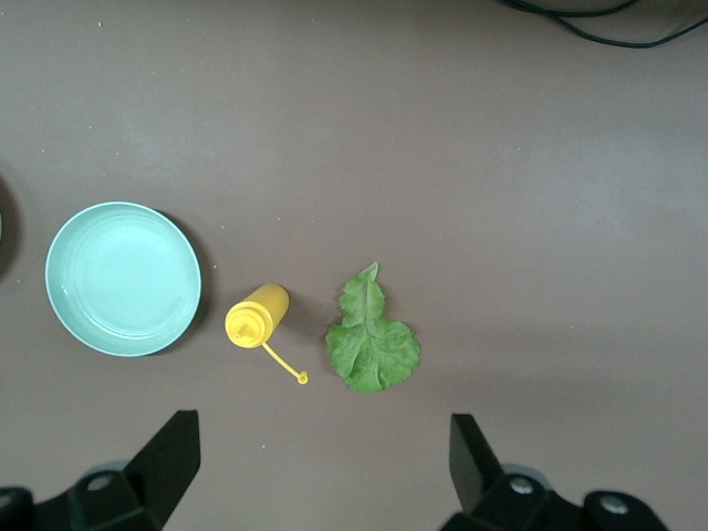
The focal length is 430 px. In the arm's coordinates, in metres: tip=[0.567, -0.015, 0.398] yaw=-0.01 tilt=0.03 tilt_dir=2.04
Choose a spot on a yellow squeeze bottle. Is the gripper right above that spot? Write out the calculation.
Yellow squeeze bottle: at (254, 318)
Spot straight below the gripper: (350, 287)
Error right in the picture: about -0.090 m
Error up in the picture: about -0.009 m
Picture right, in the arm's axes = (cos(yaw), sin(yaw)) = (cos(-0.01), sin(-0.01)) = (1.000, -0.010)
Picture up, in the arm's axes = (-sin(yaw), cos(yaw)) = (0.010, 1.000)
Move = error right * picture right + error up * picture up = -0.090 * (1.000, -0.010) + (-0.009) * (0.010, 1.000) = (-0.090, -0.008) m
Target = tip + move = (0.567, -0.015) + (-0.090, -0.008) = (0.477, -0.023) m
Length of the move = sqrt((-0.090)^2 + (-0.008)^2) = 0.090 m
Lined up (within 0.02 m)? 0.090 >= 0.02, so no
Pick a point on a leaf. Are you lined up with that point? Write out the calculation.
Leaf: at (374, 351)
Spot straight below the gripper: (350, 287)
Error right in the picture: about 0.030 m
Error up in the picture: about -0.084 m
Picture right, in the arm's axes = (cos(yaw), sin(yaw)) = (cos(-0.01), sin(-0.01)) = (1.000, -0.010)
Picture up, in the arm's axes = (-sin(yaw), cos(yaw)) = (0.010, 1.000)
Move = error right * picture right + error up * picture up = 0.030 * (1.000, -0.010) + (-0.084) * (0.010, 1.000) = (0.029, -0.084) m
Target = tip + move = (0.567, -0.015) + (0.029, -0.084) = (0.596, -0.099) m
Length of the move = sqrt(0.029^2 + (-0.084)^2) = 0.089 m
Lined up (within 0.02 m)? 0.089 >= 0.02, so no
